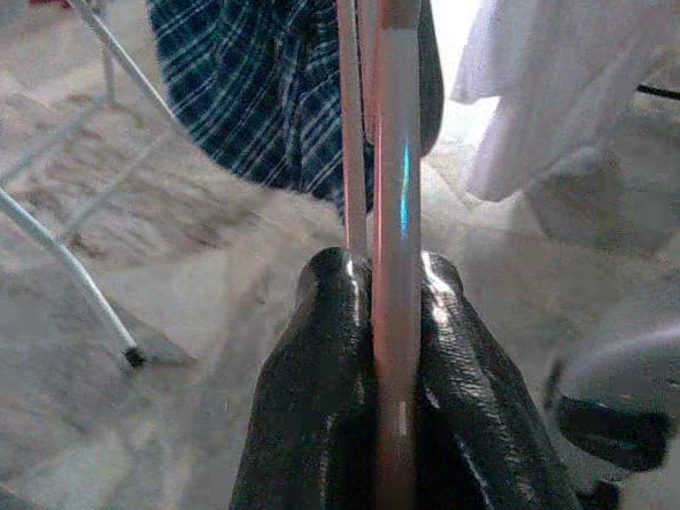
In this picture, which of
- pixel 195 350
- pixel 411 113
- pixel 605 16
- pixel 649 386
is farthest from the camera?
pixel 195 350

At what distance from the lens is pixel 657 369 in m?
0.312

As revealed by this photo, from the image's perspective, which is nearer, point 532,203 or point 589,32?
point 589,32

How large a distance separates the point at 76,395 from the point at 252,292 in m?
0.327

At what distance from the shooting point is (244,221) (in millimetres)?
952

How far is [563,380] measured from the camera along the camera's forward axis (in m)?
0.399

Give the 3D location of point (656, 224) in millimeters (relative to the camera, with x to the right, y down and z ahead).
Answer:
(634, -61, 919)

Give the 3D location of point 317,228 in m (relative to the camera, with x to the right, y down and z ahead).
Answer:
(-0.044, -0.054, 0.934)

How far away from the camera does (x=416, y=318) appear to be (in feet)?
0.206

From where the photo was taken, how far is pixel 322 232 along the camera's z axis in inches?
36.44

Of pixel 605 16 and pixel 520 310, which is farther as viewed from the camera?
pixel 520 310

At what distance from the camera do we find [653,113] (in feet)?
3.664

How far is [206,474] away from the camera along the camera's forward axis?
0.675m

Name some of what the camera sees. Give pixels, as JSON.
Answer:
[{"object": "hanger", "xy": [398, 202]}]

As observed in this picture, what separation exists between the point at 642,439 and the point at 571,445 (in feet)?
0.197

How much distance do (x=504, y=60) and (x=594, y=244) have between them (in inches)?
16.47

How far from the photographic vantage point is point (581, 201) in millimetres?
964

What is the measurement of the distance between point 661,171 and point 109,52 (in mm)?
1152
